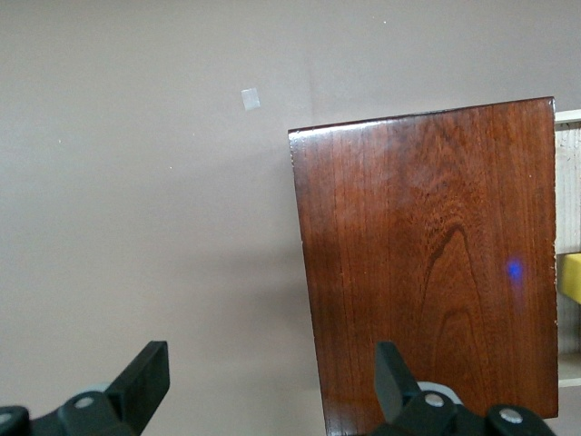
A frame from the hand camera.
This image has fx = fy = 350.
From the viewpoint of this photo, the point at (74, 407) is 104mm away.
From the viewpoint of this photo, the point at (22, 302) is 607mm away.
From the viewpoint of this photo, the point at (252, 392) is 619mm away.
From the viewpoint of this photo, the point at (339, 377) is 383mm away.
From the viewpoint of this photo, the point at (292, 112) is 543mm away.
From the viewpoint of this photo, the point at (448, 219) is 352mm away.
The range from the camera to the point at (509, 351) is 373mm.
